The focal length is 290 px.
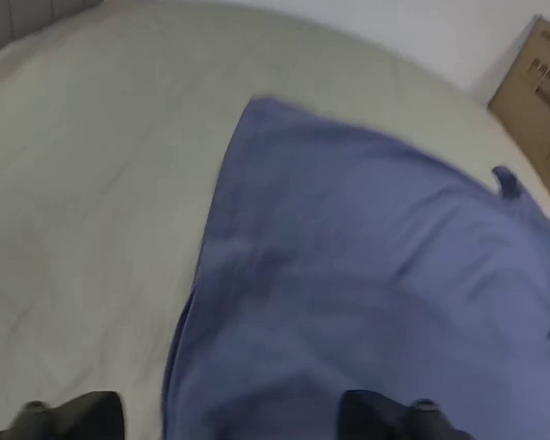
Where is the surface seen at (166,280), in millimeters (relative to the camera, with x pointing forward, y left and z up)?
(173, 69, -38)

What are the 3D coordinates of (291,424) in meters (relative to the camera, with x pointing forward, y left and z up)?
(0.137, -0.013, -0.113)

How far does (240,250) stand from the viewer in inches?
7.99

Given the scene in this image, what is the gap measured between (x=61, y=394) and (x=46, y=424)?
9.3cm

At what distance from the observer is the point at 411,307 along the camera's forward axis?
210 mm

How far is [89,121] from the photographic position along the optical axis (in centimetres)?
25.5

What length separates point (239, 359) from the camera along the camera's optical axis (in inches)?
6.00

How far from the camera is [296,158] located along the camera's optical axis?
28.7cm

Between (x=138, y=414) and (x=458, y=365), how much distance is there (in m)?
0.232

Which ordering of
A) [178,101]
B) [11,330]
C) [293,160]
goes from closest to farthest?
[11,330]
[293,160]
[178,101]

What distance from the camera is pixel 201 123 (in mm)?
289

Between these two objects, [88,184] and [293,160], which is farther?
[293,160]

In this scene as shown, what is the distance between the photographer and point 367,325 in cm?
19.1

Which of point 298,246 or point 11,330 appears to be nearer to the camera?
point 11,330

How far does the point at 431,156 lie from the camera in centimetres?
38.3

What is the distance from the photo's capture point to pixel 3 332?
0.115 m

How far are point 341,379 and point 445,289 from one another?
0.452 feet

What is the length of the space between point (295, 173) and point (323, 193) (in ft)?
0.106

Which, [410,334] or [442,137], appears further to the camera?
[442,137]

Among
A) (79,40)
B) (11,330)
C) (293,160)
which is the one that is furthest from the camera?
(79,40)

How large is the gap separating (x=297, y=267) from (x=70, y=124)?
10.59 inches

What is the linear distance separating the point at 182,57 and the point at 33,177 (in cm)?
30.0

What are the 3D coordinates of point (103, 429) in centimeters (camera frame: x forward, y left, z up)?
(6.8, 5.5, -6.9)
